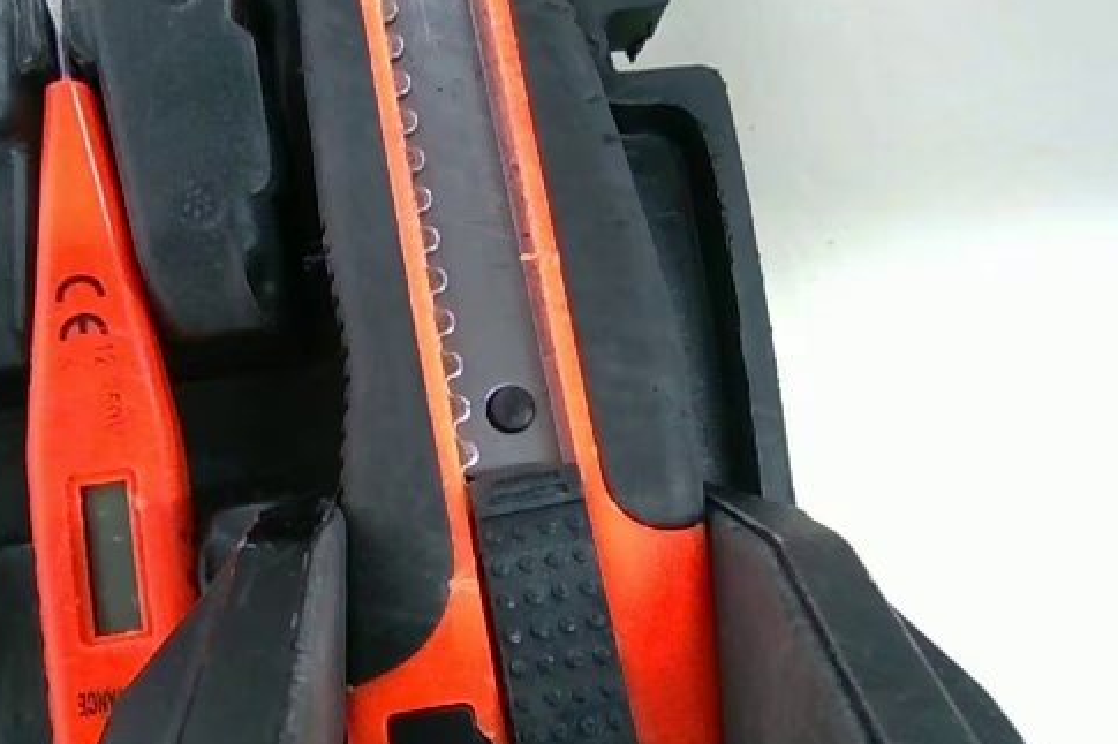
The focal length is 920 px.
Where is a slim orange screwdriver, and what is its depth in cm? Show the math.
Position in the image: (104, 452)
Edges: (30, 390), (164, 378)
Apparent size = √((164 − 30)² + (390 − 378)²) = 135 px
Actual size ≈ 1.5 cm
Distance from the camera = focal length × actual size ÷ apparent size = 920 × 1.5 ÷ 135 = 10.2 cm
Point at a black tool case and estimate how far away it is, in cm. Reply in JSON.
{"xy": [210, 153], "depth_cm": 10.7}
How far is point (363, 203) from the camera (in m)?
0.104
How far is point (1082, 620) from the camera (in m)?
0.120
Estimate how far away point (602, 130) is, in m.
0.104
